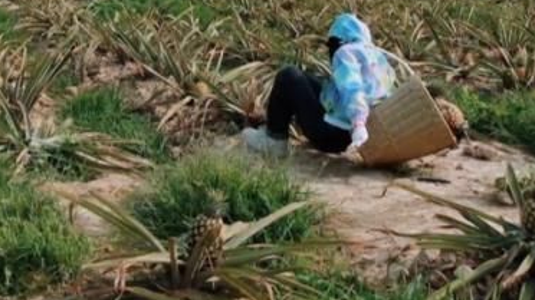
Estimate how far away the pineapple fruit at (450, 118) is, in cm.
512.5
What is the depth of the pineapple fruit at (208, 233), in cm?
331.2
